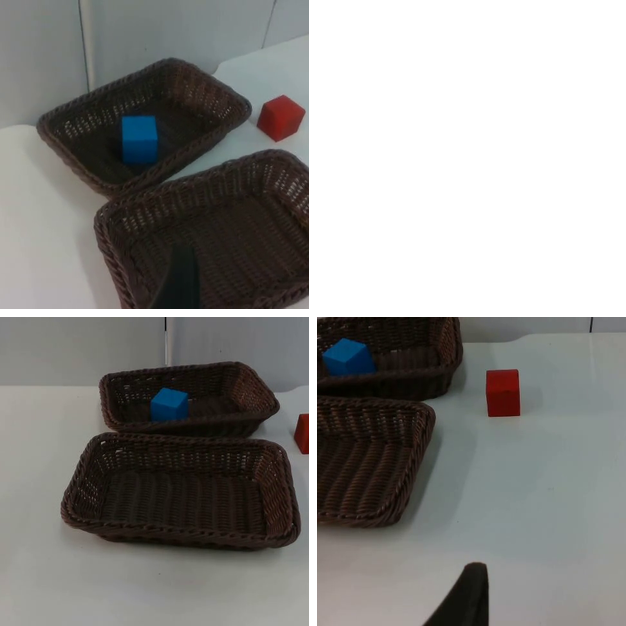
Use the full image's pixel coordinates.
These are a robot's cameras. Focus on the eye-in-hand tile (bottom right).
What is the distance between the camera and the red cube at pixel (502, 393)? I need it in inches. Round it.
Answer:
22in.
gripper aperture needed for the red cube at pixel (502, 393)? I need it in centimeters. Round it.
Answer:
5cm.
